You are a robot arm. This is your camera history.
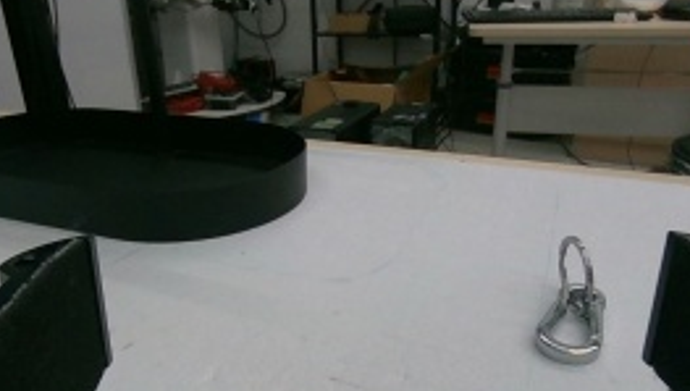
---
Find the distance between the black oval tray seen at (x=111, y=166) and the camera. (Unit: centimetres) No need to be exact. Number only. 44
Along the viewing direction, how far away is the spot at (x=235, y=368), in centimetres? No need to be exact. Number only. 21
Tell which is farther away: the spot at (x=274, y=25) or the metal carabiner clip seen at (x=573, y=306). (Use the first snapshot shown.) spot at (x=274, y=25)
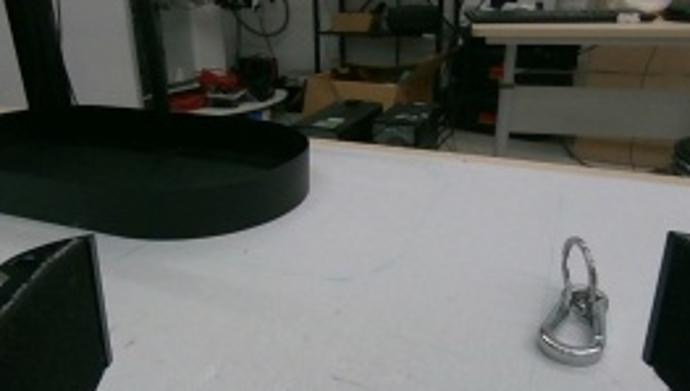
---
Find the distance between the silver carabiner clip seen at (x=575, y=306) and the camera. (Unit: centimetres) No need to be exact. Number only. 24
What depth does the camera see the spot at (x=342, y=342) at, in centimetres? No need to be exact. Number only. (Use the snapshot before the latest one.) 23
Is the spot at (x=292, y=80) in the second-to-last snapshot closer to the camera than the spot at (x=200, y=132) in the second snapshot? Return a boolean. False
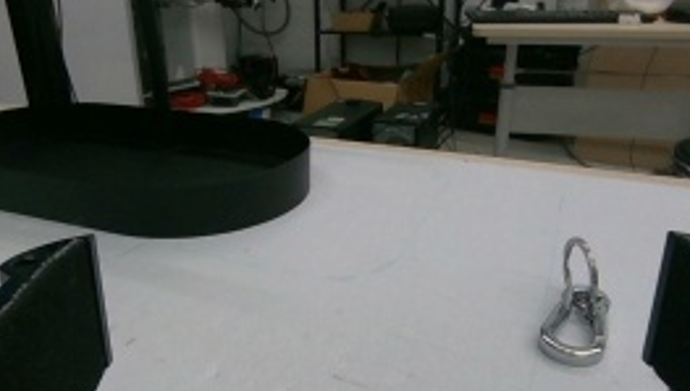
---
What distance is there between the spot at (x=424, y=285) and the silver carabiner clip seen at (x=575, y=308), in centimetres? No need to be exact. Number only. 7
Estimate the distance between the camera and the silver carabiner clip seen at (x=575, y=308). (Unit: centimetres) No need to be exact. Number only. 24
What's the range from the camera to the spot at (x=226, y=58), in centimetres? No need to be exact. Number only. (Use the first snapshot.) 345
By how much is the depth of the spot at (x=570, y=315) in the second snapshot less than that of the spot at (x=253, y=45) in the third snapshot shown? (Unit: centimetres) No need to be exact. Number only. 326
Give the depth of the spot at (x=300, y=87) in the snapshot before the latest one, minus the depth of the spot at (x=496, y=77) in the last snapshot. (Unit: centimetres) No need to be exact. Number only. 43
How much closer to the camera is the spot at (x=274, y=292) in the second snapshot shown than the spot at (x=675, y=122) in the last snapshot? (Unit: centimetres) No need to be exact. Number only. 140
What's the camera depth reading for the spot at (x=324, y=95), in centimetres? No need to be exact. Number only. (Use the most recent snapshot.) 273
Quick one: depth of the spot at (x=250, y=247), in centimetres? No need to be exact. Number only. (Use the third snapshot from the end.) 31
